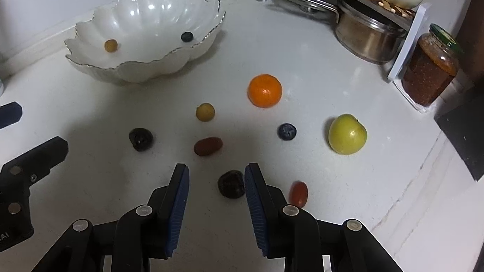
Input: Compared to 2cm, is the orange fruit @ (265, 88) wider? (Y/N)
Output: Y
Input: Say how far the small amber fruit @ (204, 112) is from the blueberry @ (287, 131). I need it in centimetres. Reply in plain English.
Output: The segment joining the small amber fruit @ (204, 112) and the blueberry @ (287, 131) has a length of 10cm.
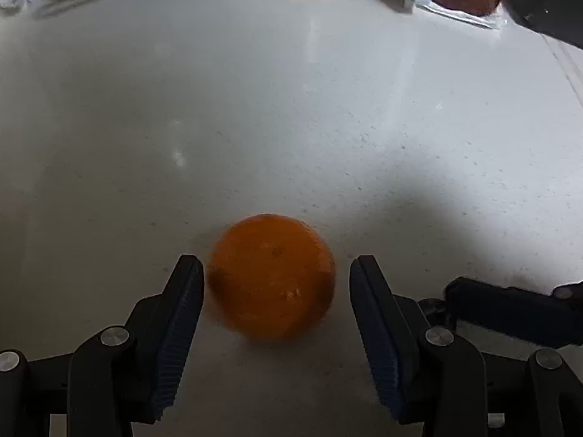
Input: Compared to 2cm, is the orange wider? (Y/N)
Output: Y
